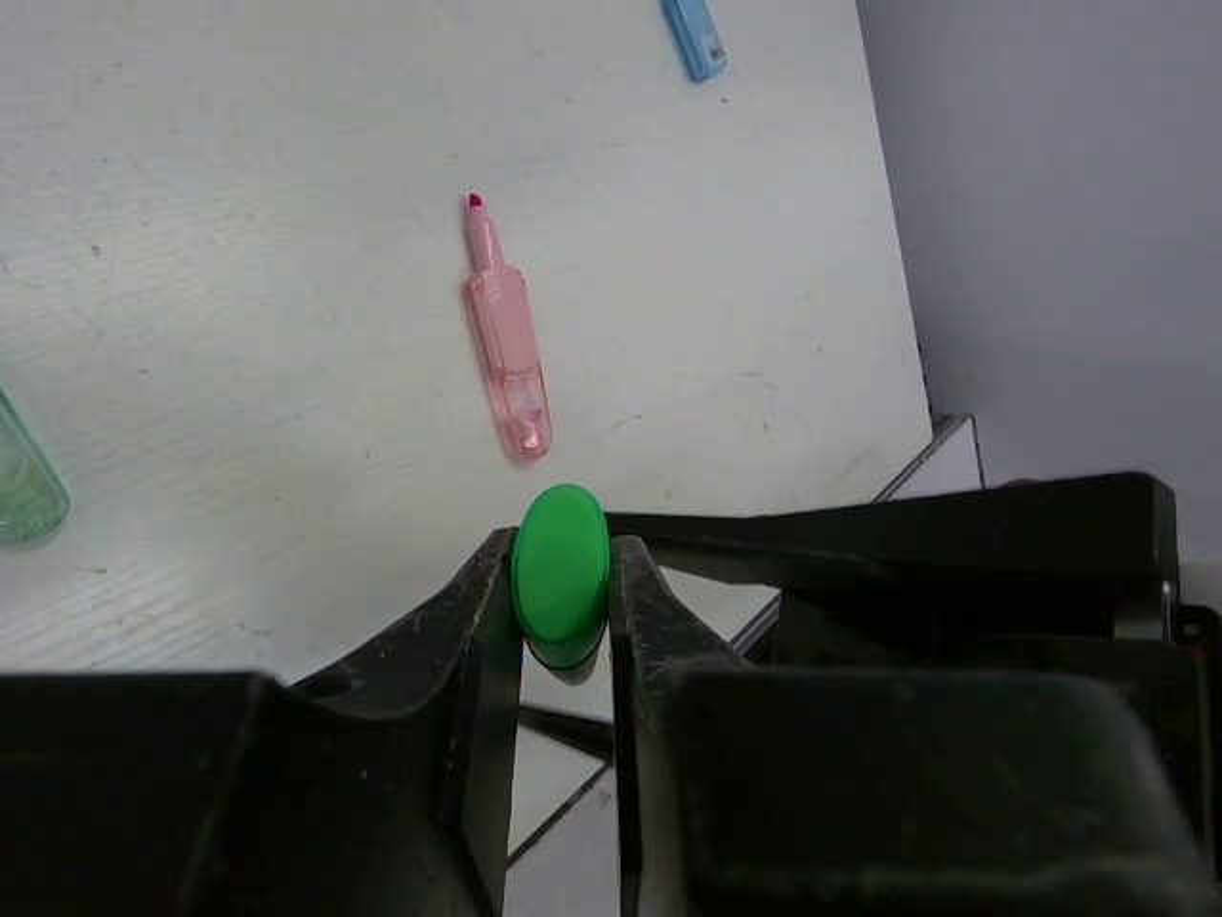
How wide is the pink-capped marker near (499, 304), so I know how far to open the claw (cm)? ~2.5 centimetres
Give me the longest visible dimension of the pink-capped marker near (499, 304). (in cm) ~11.7 centimetres
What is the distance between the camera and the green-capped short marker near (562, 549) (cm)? ~12.7 centimetres
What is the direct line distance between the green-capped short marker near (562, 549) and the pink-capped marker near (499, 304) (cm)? ~21.2 centimetres
